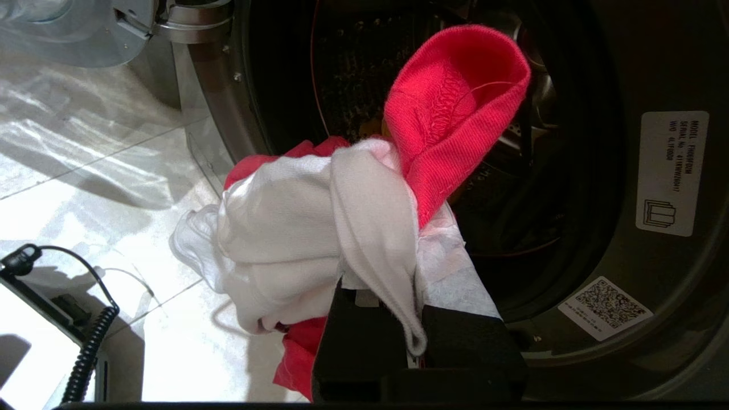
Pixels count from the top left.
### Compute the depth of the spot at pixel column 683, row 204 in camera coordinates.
20.6 cm

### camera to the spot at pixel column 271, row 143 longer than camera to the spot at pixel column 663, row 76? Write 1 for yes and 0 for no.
1

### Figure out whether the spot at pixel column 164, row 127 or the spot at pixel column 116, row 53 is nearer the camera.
the spot at pixel column 116, row 53

